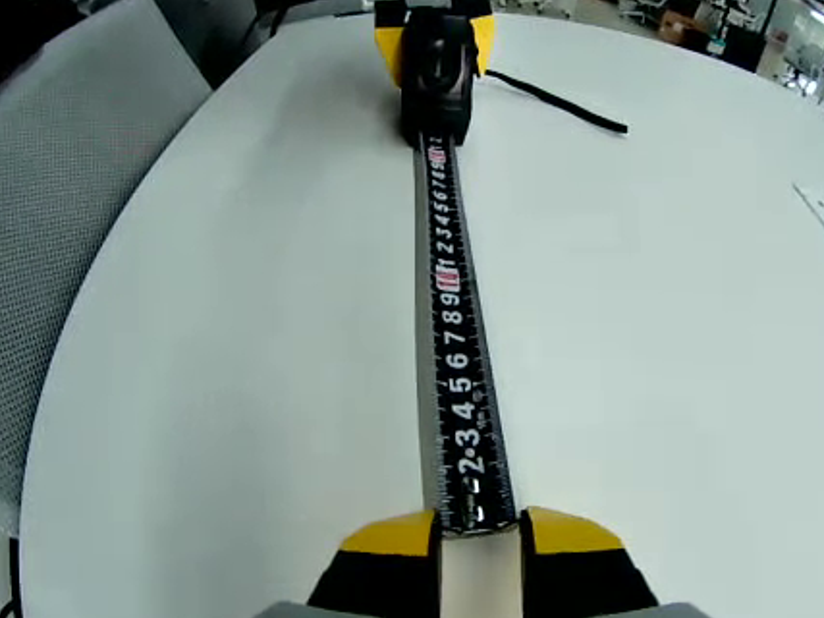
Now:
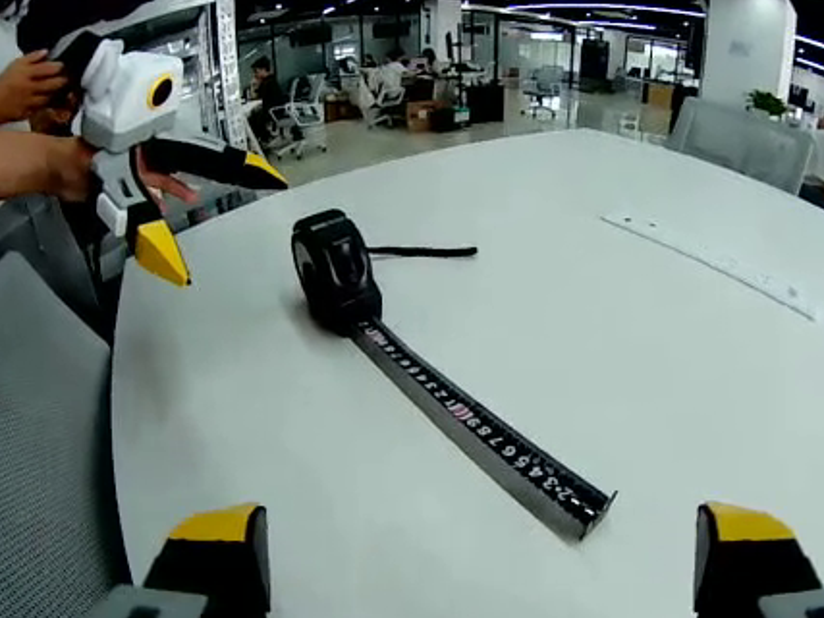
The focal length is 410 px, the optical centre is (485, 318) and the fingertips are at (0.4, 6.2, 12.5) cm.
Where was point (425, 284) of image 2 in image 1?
[543, 136]
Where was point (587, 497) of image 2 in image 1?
[492, 492]
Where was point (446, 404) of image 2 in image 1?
[439, 262]
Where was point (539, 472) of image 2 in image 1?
[468, 413]
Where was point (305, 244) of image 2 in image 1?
[410, 32]
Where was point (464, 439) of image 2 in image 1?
[423, 312]
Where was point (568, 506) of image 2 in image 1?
[460, 486]
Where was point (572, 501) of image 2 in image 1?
[472, 483]
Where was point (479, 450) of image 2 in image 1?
[425, 338]
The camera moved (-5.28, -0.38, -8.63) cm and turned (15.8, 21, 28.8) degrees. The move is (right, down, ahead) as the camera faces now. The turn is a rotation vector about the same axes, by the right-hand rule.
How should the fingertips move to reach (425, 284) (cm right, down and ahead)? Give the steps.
In image 1: (543, 136)
Lens distortion: small
Corrected for the turn = (543, 136) rotated by (-15.8, -21, -28.8) degrees = (332, 283)
Disparity in x = 332 - 425 = -93 px
Pixels from centre = 332 - 485 = -153 px
Depth = (focal length × move right - pixels from centre × move ahead) / disparity = (410 × (-5.28) - (-153) × (-8.63)) / (-93) = (-2164.8 - 1320.39) / (-93) = -3485.19 / (-93) = 37.5 cm
Right of the camera = (x - centre x) × depth / focal length = (425 - 485) × 37.5 / 410 = -5.5 cm
Down from the camera = (y - centre y) × depth / focal length = (284 - 318) × 37.5 / 410 = -3.1 cm
From the fingertips = (right, down, depth) - fingertips = (-5.5, -3.1, 37.5) - (0.4, 6.2, 12.5) = (-5.9, -9.3, 25.0) cm
Between the fingers? no
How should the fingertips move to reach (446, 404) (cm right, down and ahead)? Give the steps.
In image 1: (439, 262)
Lens distortion: small
Corrected for the turn = (439, 262) rotated by (-15.8, -21, -28.8) degrees = (282, 447)
Disparity in x = 282 - 446 = -164 px
Pixels from centre = 282 - 485 = -203 px
Depth = (focal length × move right - pixels from centre × move ahead) / disparity = (410 × (-5.28) - (-203) × (-8.63)) / (-164) = (-2164.8 - 1751.89) / (-164) = -3916.69 / (-164) = 23.9 cm
Right of the camera = (x - centre x) × depth / focal length = (446 - 485) × 23.9 / 410 = -2.3 cm
Down from the camera = (y - centre y) × depth / focal length = (404 - 318) × 23.9 / 410 = 5.0 cm
From the fingertips = (right, down, depth) - fingertips = (-2.3, 5.0, 23.9) - (0.4, 6.2, 12.5) = (-2.7, -1.2, 11.4) cm
Between the fingers? no
